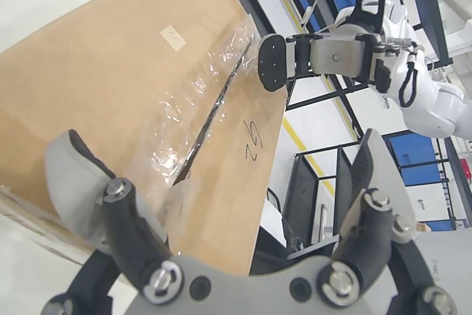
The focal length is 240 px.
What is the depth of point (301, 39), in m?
0.25
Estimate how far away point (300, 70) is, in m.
0.27
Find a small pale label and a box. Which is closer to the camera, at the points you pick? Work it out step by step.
Small pale label: at (170, 35), depth ≈ 19.8 cm
Box: at (53, 83), depth ≈ 11.7 cm
Comparison: 11.7 < 19.8
Closer: box
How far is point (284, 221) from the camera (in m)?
1.06
